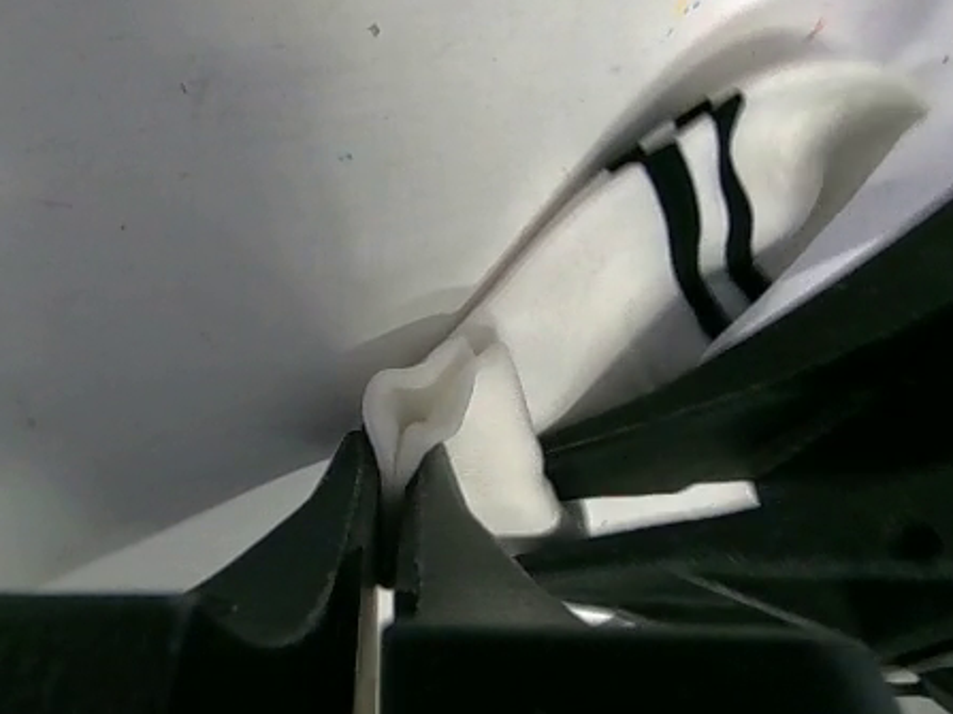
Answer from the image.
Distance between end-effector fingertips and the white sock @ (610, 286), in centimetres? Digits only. 5.5
